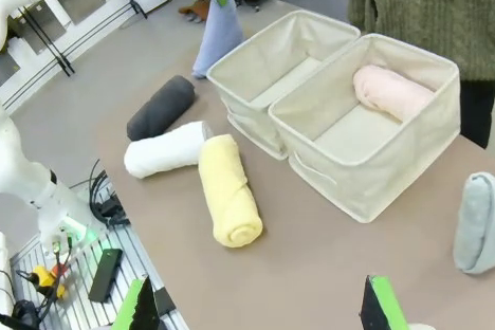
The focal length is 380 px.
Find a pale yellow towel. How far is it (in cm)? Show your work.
Location: (237, 223)
Opposite edges: (206, 198), (246, 185)
Span in pixels = √((246 - 206)² + (198 - 185)²) = 42 px
Actual span ≈ 7.6 cm
Depth = focal length · actual span / span in pixels = 380 · 7.6 / 42 = 68.8 cm
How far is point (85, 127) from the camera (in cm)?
285.7
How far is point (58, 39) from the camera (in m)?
3.629
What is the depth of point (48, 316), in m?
0.933
